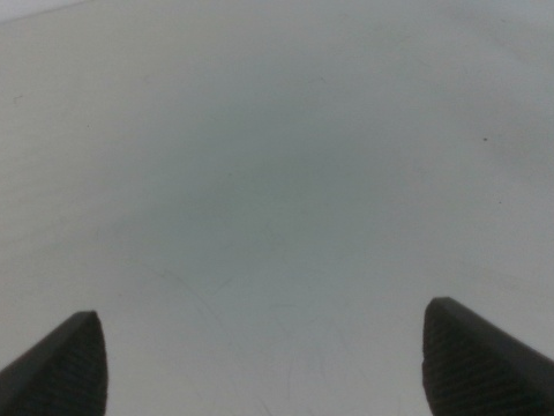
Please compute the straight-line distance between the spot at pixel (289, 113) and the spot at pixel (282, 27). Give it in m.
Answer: Around 0.129 m
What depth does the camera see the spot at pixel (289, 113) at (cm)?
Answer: Around 46.8 cm
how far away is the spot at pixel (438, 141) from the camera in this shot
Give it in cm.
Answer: Around 45.2 cm
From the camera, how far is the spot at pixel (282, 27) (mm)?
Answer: Around 545 mm
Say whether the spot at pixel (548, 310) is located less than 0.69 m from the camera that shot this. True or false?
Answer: True
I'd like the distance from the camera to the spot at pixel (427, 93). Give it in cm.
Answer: Around 49.0 cm
